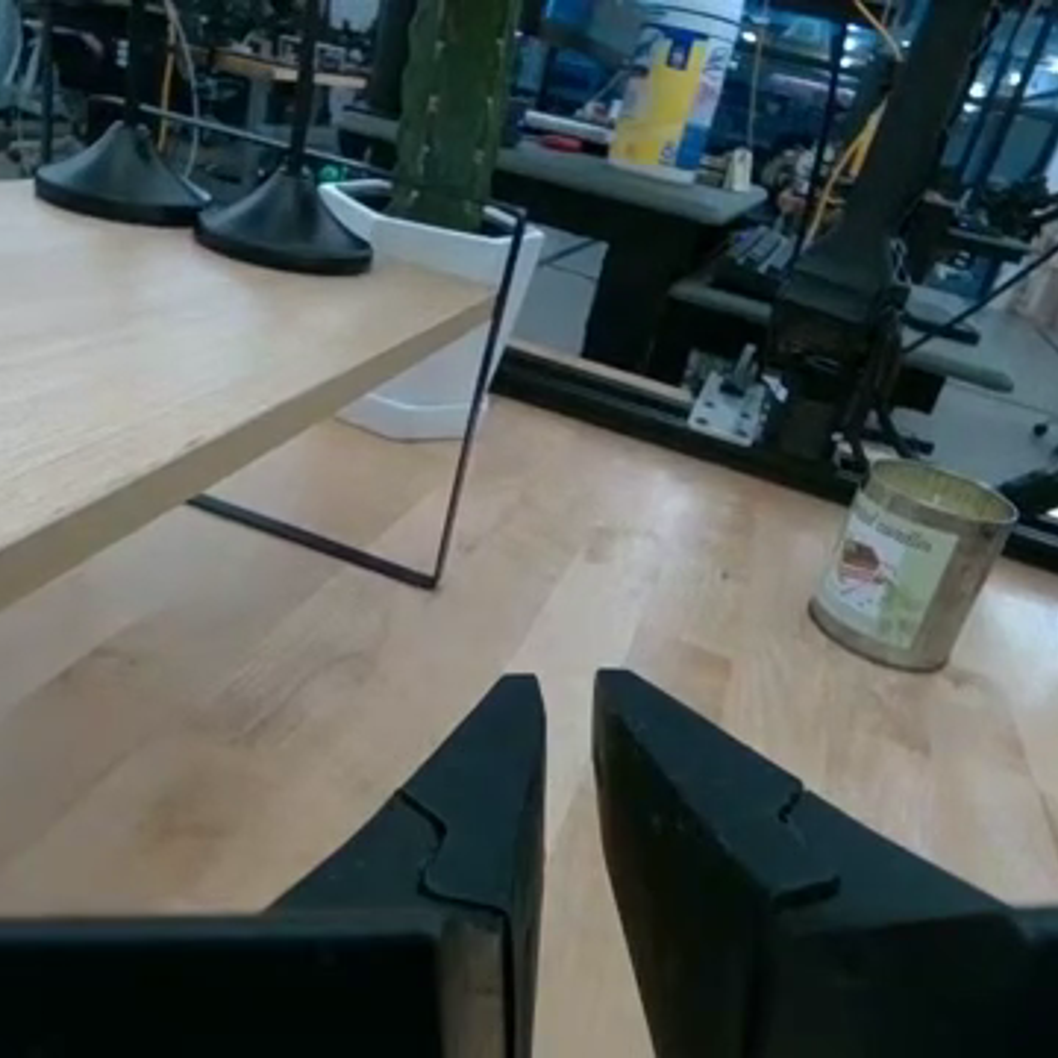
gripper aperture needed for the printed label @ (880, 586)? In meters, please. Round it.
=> approx. 0.05 m
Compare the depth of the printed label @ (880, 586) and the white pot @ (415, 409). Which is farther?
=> the white pot
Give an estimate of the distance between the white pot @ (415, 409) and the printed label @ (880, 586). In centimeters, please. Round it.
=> approx. 30 cm
